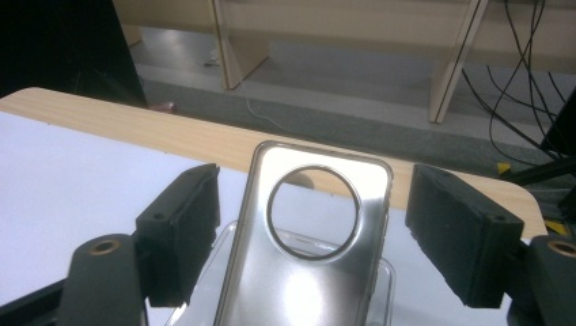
[request] how far the phone case near (306, 270) from pixel (82, 49)
Give it in cm. Return JSON.
[reply] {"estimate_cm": 150.5}
[request] Say the depth of the phone case near (306, 270). Give it in cm. Return JSON.
[reply] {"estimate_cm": 16.6}
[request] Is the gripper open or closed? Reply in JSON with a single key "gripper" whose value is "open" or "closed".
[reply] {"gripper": "open"}
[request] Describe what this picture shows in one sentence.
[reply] Two dark gripper fingers are on either side of a shiny silver phone case with a large round opening, with a clear case behind it, over a white table with a wood-look edge.
[request] Depth of pixel (264, 12) from the viewer? Give it in cm. Return JSON.
[reply] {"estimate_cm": 144.4}
[request] Does pixel (454, 162) lie farther from the camera than pixel (250, 116)? Return JSON.
[reply] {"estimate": false}
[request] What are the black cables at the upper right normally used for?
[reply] They are normally used to carry power or data between devices.
